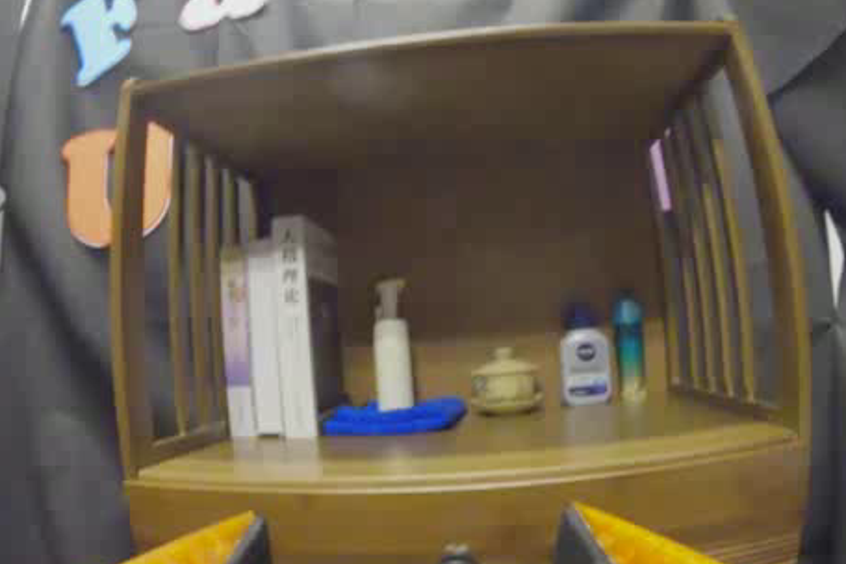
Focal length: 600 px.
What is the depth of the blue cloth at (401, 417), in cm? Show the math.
Physical size: about 15.4 cm
Edges: (321, 425), (463, 412)
Size in the image = sqrt((463 - 321)^2 + (425 - 412)^2) = 143 px
Distance from the camera = focal length * physical size / size in the image = 600 * 15.4 / 143 = 64.6 cm
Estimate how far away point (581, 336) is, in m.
0.700
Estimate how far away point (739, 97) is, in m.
0.437
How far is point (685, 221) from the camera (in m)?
0.614
